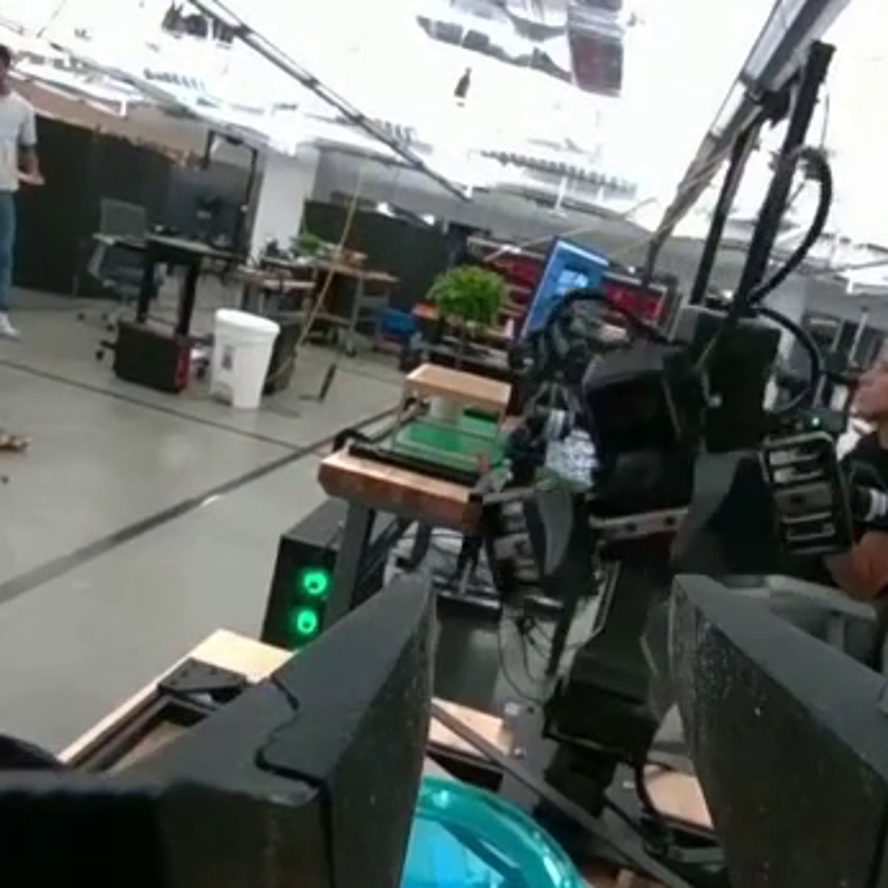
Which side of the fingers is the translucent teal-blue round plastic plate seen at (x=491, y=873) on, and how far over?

0.009 metres to the left

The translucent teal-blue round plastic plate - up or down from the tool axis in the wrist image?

Down

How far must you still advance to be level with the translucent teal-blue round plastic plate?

Roughly 0.231 metres

